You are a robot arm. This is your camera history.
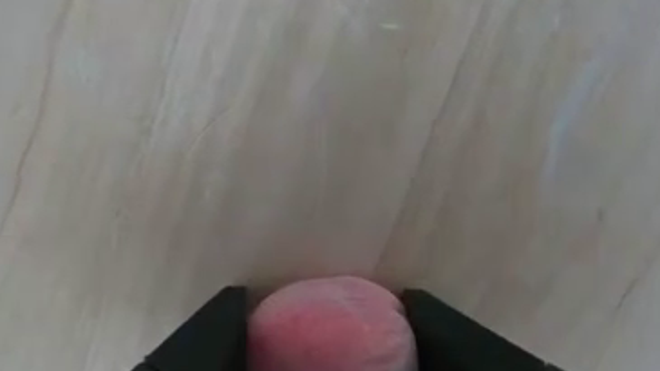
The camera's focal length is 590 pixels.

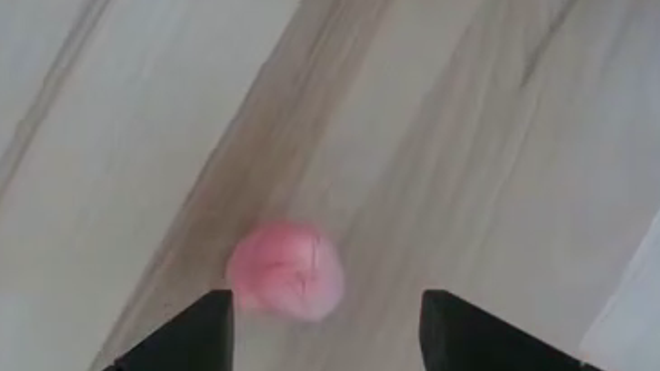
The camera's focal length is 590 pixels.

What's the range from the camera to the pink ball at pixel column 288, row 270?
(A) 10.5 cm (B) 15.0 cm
(B)
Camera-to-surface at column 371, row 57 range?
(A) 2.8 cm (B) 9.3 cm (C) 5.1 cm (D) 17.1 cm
(D)
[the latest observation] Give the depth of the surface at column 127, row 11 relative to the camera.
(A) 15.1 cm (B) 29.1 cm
(A)
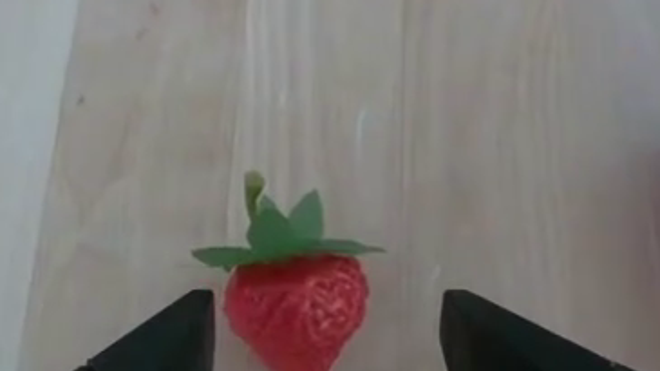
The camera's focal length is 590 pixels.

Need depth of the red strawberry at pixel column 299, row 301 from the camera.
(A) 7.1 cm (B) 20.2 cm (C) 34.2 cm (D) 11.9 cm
(D)
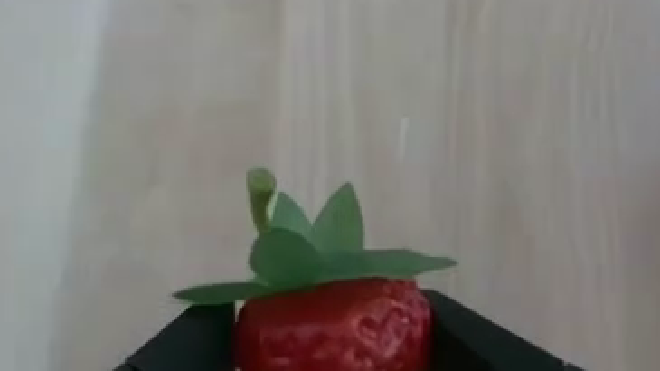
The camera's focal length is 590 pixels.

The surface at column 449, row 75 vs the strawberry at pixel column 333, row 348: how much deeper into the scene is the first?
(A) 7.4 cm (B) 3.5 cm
(A)
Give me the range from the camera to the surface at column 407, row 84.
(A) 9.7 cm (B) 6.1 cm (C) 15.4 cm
(C)
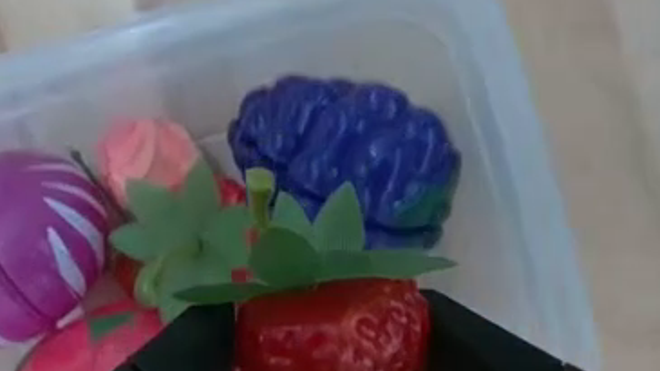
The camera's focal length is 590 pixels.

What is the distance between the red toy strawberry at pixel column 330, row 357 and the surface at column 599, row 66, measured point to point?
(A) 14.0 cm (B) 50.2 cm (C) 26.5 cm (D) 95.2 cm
(A)
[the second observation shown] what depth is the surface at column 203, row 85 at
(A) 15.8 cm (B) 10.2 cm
(A)
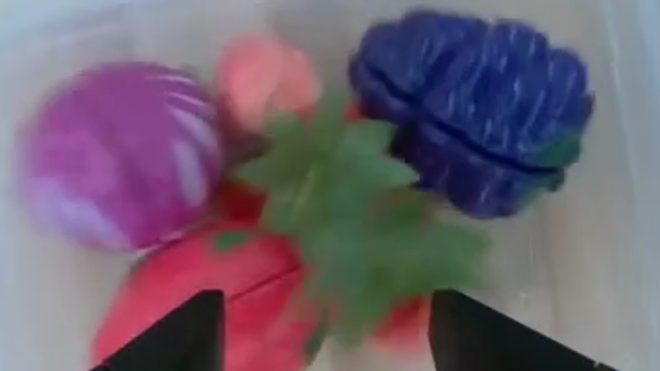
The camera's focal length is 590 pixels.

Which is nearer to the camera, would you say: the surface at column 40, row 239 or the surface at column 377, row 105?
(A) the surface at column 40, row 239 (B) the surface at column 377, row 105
(B)
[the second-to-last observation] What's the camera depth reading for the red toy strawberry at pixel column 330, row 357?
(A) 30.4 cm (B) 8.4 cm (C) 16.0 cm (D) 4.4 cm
(B)
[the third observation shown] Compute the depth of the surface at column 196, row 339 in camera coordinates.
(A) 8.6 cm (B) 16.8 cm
(A)
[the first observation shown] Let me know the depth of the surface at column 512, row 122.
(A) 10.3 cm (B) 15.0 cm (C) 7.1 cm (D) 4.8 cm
(A)
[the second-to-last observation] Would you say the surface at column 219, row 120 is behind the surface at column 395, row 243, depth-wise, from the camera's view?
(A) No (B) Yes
(B)
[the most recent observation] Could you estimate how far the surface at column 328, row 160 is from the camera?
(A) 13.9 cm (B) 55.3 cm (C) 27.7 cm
(A)
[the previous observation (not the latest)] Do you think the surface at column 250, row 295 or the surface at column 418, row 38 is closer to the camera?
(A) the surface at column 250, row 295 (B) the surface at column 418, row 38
(A)
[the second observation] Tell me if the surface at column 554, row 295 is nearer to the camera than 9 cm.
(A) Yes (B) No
(B)
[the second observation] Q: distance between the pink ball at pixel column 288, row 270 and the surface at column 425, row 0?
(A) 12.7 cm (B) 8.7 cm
(B)
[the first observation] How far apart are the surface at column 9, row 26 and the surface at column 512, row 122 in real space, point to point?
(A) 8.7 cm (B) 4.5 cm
(A)
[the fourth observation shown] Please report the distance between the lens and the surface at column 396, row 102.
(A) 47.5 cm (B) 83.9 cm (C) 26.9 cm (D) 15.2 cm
(D)
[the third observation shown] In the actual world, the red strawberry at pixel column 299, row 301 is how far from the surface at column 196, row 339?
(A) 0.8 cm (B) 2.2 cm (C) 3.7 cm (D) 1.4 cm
(C)
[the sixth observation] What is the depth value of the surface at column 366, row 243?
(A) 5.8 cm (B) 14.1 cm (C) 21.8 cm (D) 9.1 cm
(B)
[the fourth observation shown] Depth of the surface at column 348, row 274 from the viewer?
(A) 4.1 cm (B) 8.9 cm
(B)
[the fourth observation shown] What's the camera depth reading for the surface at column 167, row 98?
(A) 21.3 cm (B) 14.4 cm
(B)
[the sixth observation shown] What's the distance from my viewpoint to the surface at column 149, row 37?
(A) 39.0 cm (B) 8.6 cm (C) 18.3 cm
(C)
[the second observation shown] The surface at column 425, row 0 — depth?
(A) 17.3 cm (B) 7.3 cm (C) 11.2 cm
(A)
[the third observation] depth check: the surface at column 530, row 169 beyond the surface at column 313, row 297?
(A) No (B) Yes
(B)
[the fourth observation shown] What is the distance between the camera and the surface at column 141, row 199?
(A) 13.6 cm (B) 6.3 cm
(A)
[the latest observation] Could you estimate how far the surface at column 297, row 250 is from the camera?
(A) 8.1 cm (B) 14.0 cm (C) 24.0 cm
(B)
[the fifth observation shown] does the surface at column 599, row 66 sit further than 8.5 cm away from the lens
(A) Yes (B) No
(A)
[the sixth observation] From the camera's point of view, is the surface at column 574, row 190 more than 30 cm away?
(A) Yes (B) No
(B)
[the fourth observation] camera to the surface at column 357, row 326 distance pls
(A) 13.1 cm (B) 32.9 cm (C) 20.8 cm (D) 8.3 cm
(D)
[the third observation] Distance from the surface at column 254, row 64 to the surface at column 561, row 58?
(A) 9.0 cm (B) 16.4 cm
(A)
